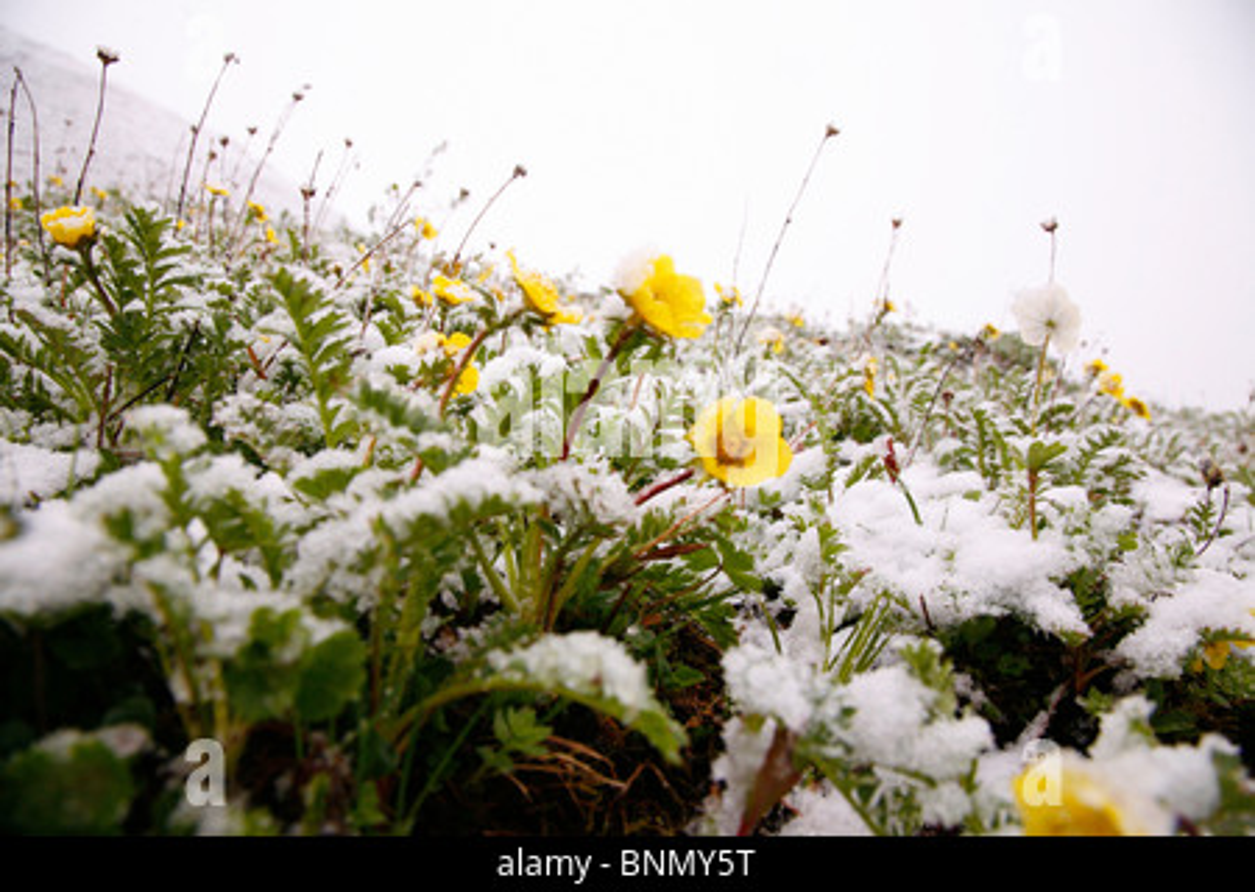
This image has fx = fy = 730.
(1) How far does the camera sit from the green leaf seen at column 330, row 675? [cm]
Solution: 16.0 centimetres
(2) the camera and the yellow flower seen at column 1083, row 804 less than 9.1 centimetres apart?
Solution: no
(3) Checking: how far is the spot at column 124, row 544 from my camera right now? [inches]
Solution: 5.9 inches
